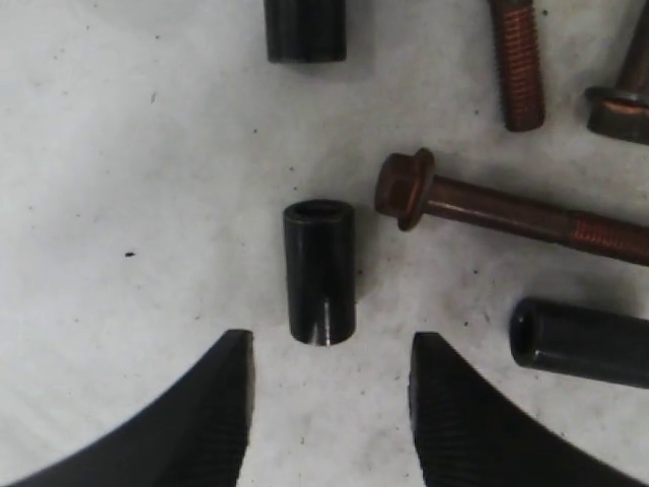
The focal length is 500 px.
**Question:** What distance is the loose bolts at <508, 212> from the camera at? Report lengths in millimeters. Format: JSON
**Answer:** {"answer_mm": 123}

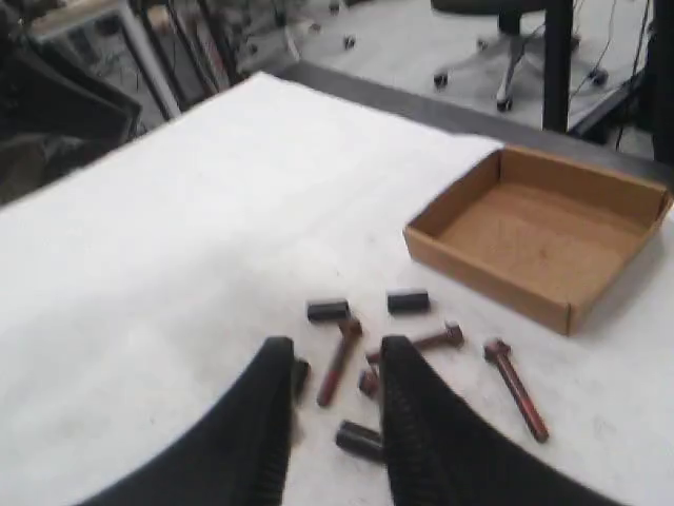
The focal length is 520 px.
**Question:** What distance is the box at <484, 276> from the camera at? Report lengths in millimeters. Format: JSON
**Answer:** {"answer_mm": 425}

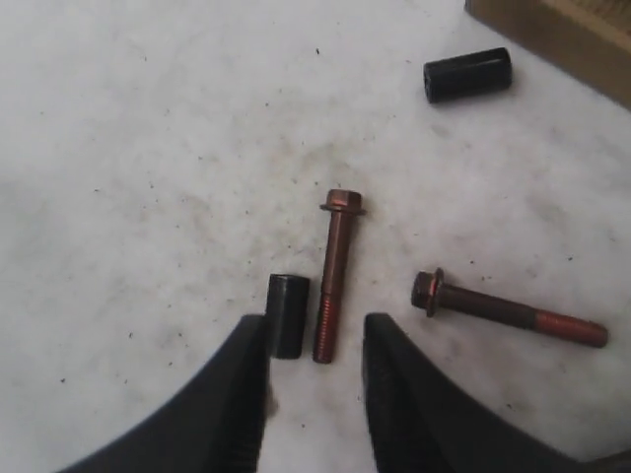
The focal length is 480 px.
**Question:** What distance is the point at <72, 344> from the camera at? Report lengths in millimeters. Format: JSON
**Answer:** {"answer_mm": 234}

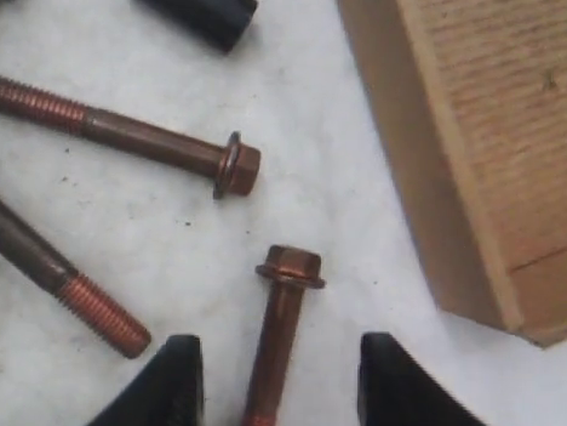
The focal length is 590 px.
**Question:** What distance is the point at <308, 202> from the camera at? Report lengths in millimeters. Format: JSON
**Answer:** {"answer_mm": 185}

